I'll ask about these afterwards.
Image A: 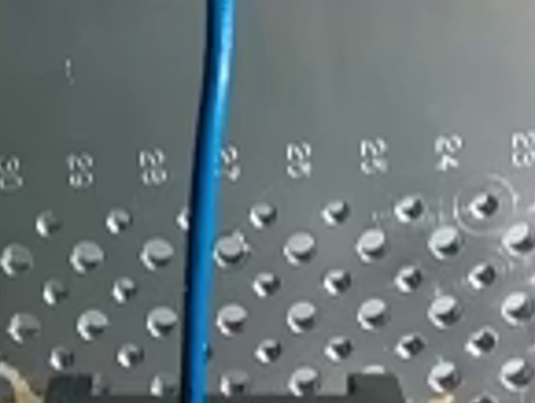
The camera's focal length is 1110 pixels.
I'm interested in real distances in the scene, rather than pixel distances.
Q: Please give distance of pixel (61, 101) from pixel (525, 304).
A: approximately 14.1 centimetres
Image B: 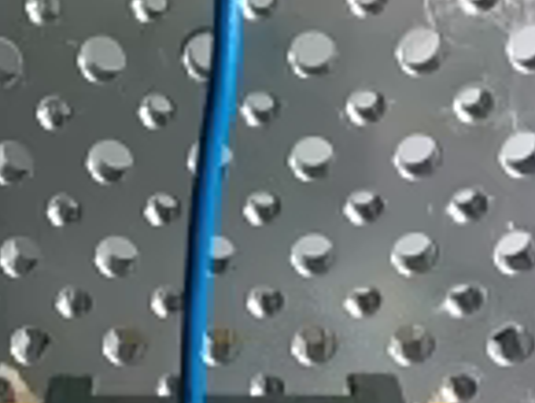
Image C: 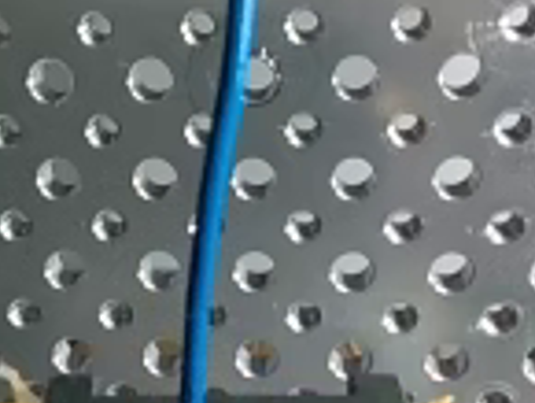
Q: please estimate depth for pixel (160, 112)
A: approximately 22.0 centimetres
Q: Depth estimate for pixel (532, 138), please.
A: approximately 21.9 centimetres
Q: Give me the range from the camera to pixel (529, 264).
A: approximately 22.7 centimetres
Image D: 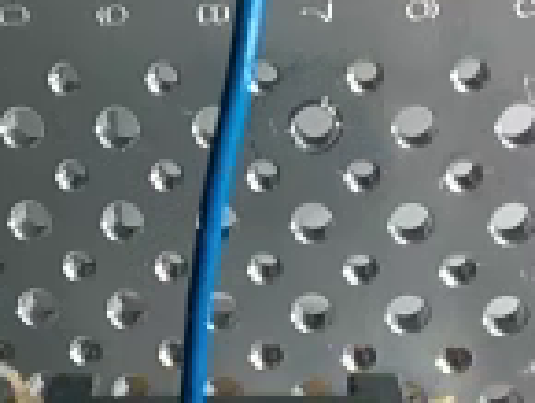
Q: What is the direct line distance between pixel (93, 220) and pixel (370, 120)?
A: approximately 6.1 centimetres
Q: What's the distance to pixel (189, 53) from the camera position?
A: approximately 22.2 centimetres
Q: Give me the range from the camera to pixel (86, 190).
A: approximately 23.1 centimetres
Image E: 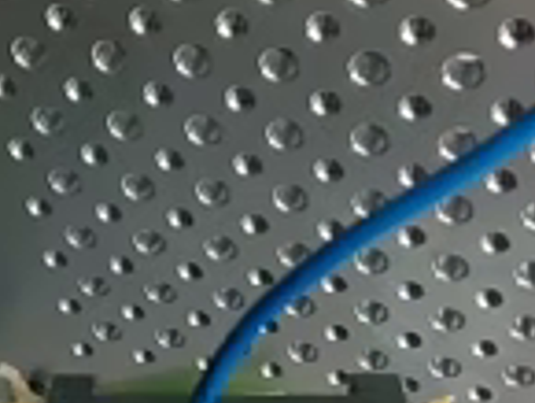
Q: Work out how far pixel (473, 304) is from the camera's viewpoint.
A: approximately 29.6 centimetres
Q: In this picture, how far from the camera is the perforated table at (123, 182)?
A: approximately 29.1 centimetres
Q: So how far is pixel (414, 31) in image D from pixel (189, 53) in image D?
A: approximately 4.4 centimetres
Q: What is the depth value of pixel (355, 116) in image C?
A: approximately 21.9 centimetres
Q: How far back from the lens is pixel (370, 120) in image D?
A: approximately 22.4 centimetres
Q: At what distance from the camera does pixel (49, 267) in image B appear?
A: approximately 22.6 centimetres
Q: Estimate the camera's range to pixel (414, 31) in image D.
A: approximately 21.9 centimetres
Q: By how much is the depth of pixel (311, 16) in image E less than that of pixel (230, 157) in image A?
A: 5.8 centimetres
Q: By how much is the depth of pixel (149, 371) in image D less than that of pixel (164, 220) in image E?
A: 5.5 centimetres
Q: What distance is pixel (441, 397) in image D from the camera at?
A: approximately 24.0 centimetres
